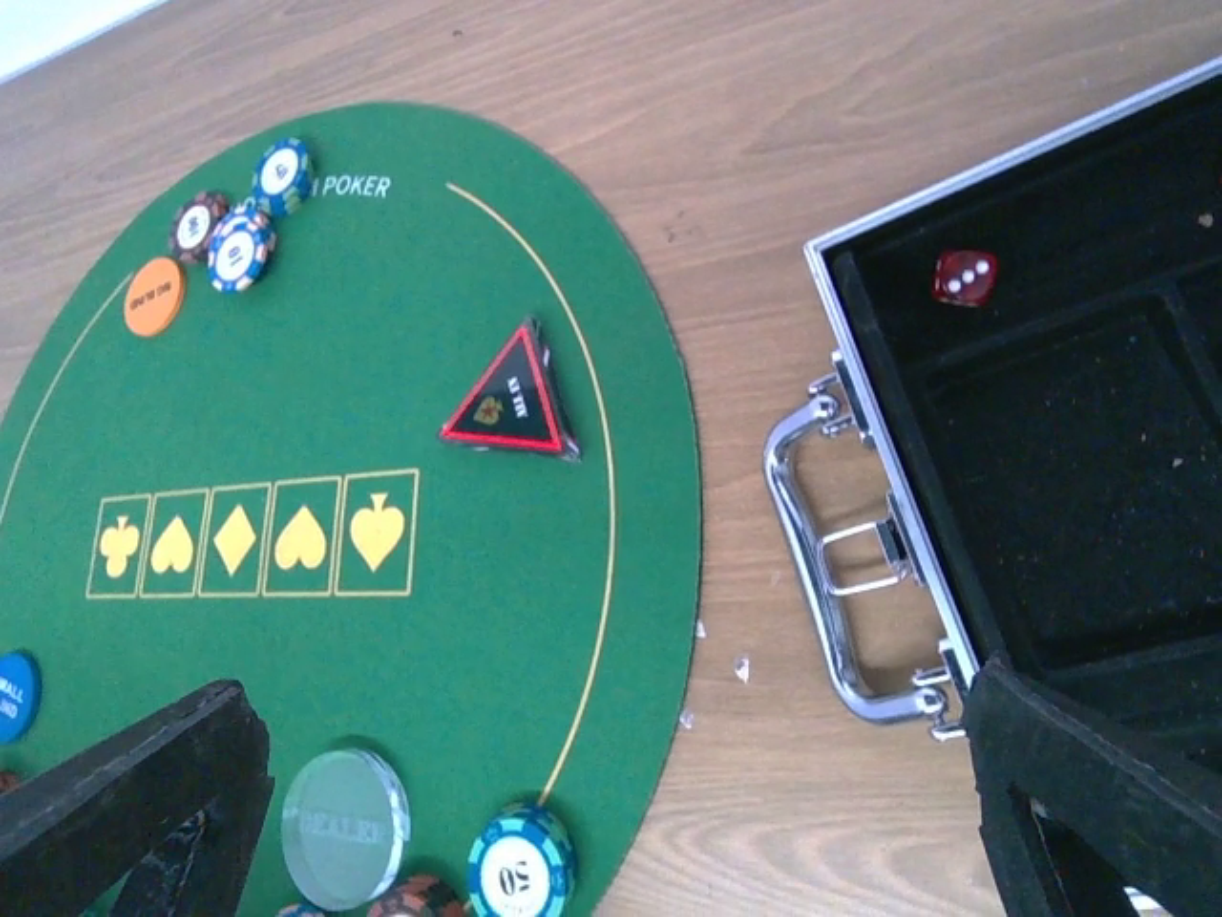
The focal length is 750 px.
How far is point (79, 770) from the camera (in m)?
0.07
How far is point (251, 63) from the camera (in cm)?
45.7
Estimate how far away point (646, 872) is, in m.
0.26
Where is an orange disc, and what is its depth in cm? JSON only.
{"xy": [159, 285], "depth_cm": 43.7}
